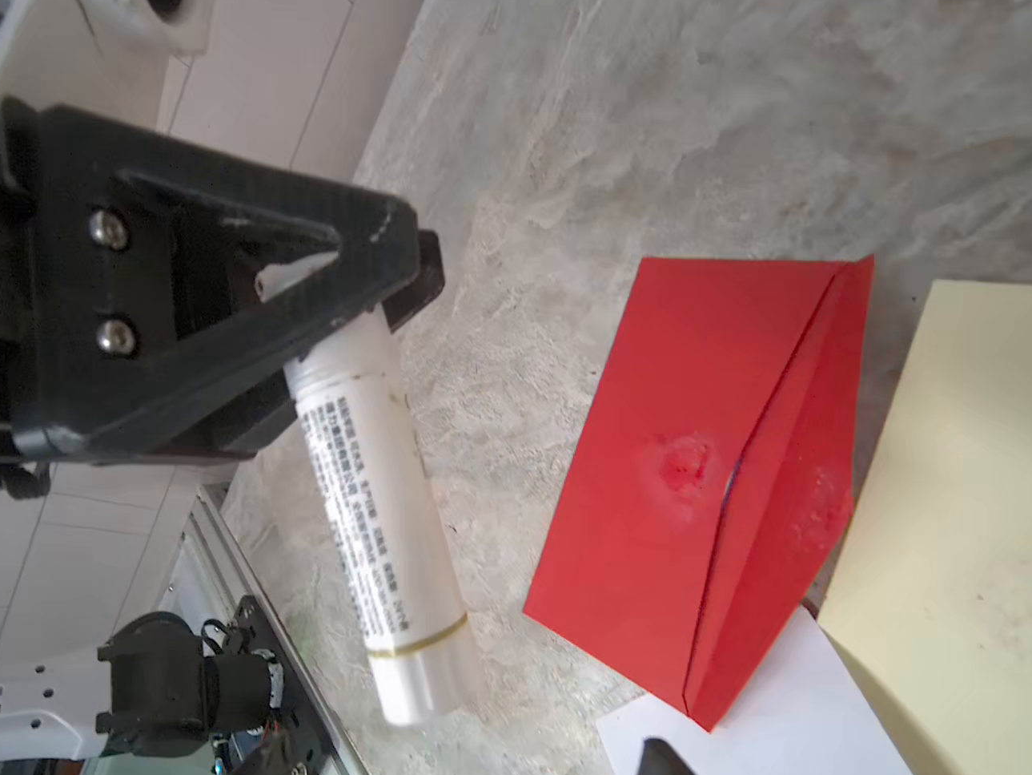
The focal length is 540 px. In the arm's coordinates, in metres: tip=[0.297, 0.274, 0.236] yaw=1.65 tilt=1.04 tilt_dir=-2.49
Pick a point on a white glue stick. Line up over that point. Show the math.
White glue stick: at (345, 381)
Where the gripper would land: (764, 706)
Offset right in the image ≈ -0.013 m
Offset up in the image ≈ 0.070 m
Image right, in the arm's axes = (cos(yaw), sin(yaw)) = (cos(1.65), sin(1.65)) = (-0.079, 0.997)
Image up, in the arm's axes = (-sin(yaw), cos(yaw)) = (-0.997, -0.079)
Move = offset right × image right + offset up × image up = -0.013 × (-0.079, 0.997) + 0.070 × (-0.997, -0.079) = (-0.069, -0.018) m
Target = tip + move = (0.297, 0.274) + (-0.069, -0.018) = (0.228, 0.256) m
Distance to move = √((-0.069)² + (-0.018)²) = 0.071 m
Lined up before moving (within 0.02 m)? 0.071 ≥ 0.02, so no
